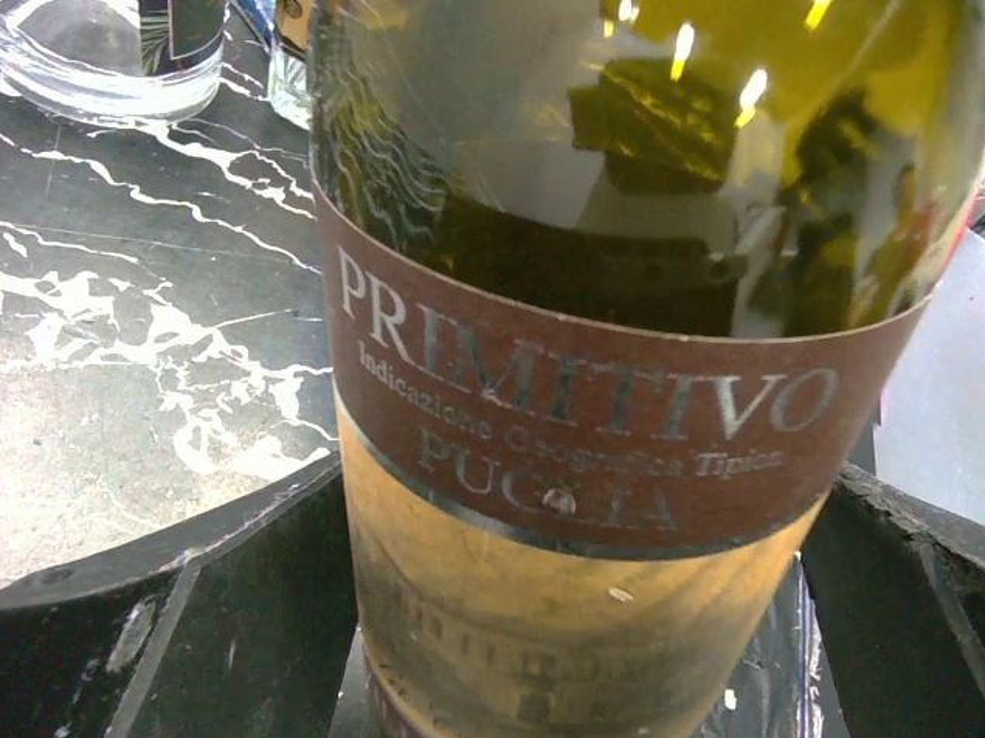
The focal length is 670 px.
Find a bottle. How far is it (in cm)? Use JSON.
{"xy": [647, 185], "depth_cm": 5.8}
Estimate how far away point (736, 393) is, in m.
0.067
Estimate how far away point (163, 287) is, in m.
0.270
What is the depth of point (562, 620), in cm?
8.7
